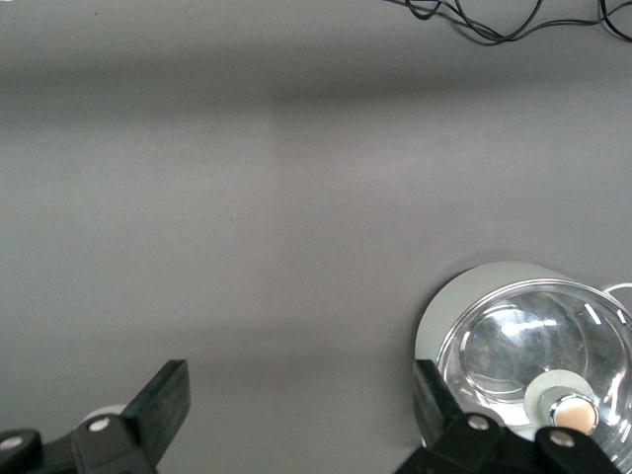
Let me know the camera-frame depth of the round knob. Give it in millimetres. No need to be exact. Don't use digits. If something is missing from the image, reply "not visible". three hundred fifty-six millimetres
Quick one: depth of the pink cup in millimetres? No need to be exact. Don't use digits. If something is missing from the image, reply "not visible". not visible
